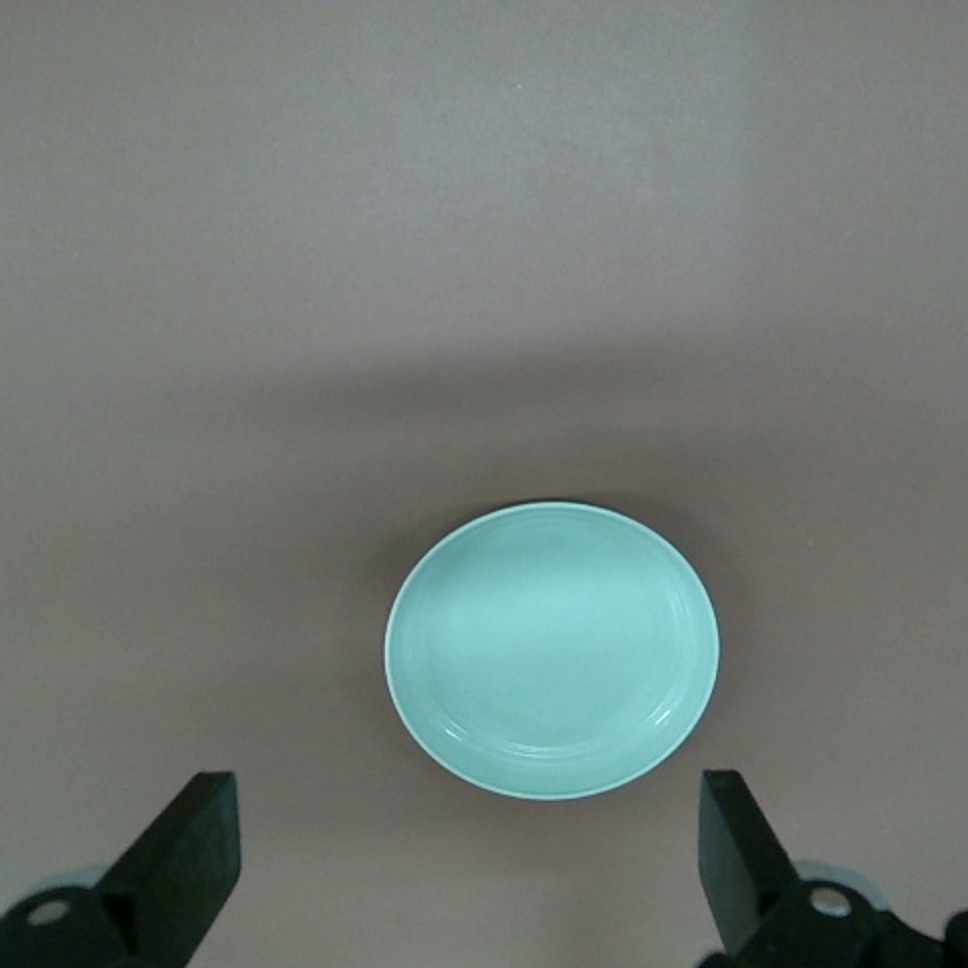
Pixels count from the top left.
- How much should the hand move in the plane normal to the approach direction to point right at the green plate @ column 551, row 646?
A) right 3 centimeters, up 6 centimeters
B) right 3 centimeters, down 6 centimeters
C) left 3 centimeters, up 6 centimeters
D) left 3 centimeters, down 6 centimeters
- B
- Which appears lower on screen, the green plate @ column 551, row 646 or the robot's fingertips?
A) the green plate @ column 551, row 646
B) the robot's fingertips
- B
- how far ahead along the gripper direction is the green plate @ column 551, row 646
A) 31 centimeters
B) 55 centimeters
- A
